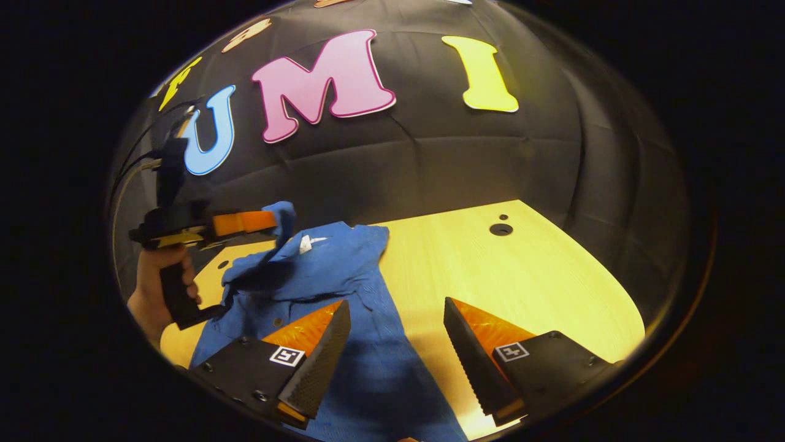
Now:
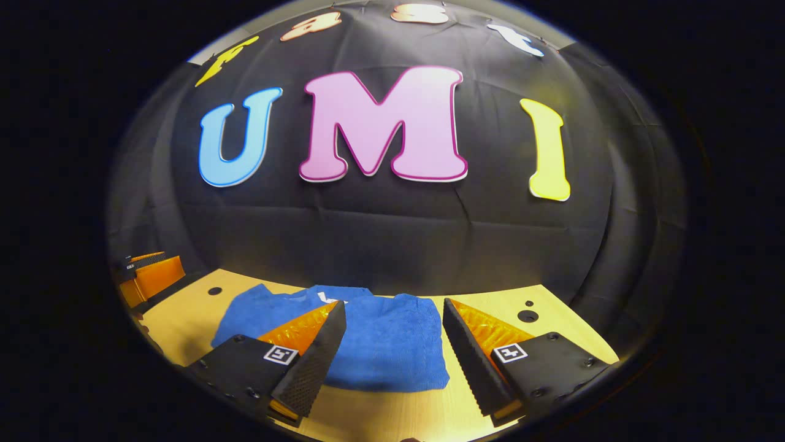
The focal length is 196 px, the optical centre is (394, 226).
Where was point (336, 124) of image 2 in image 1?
[281, 95]
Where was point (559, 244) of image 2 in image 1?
[522, 155]
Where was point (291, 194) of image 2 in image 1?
[262, 159]
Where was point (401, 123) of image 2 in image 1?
[330, 79]
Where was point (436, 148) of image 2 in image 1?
[363, 88]
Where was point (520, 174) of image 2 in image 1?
[452, 93]
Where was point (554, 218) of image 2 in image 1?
[506, 128]
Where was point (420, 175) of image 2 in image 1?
[355, 111]
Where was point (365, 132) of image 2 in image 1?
[305, 94]
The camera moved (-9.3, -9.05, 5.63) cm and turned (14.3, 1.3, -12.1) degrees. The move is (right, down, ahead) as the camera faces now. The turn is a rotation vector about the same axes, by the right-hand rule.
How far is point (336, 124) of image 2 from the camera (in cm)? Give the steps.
In image 1: (281, 95)
Lens distortion: too large to triangulate
Depth ≈ 34.4 cm
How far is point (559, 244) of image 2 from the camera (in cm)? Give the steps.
In image 1: (522, 155)
Lens distortion: too large to triangulate
Depth ≈ 40.3 cm
